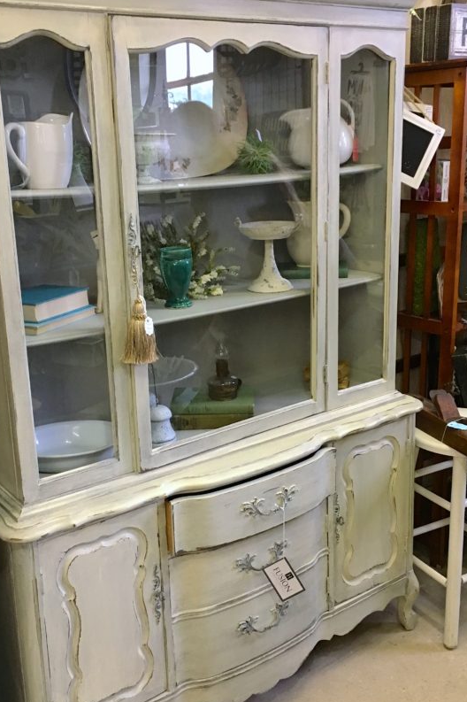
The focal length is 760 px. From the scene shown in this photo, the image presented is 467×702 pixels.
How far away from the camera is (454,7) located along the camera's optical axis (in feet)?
7.05

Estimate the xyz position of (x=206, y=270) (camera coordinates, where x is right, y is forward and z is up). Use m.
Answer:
(-0.07, 1.84, 0.20)

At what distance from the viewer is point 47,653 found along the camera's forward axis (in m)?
1.57

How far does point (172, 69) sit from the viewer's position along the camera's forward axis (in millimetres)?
1588

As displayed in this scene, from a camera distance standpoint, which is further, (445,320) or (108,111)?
(445,320)

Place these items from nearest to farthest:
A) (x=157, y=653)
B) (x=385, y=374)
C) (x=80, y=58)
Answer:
(x=80, y=58) → (x=157, y=653) → (x=385, y=374)

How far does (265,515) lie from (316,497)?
0.56ft

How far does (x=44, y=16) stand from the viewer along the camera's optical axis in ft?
4.38

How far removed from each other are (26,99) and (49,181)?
0.16 meters

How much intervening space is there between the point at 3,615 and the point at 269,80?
1.33 metres

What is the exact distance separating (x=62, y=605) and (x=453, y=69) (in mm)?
1783

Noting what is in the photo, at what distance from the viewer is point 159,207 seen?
165 cm

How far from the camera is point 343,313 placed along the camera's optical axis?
1990 mm

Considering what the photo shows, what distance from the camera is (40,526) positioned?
1494 mm

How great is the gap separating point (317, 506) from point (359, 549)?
256mm

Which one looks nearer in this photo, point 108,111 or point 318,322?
point 108,111

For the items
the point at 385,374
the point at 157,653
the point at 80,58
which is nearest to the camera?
the point at 80,58

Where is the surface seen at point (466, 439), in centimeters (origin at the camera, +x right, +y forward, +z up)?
(63, 206, -24)

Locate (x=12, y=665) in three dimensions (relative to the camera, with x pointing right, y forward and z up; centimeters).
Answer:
(-47, 162, -67)

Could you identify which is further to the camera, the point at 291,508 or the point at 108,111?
the point at 291,508

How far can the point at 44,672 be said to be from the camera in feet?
5.15

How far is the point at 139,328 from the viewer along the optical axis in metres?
1.56

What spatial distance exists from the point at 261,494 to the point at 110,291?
598 millimetres
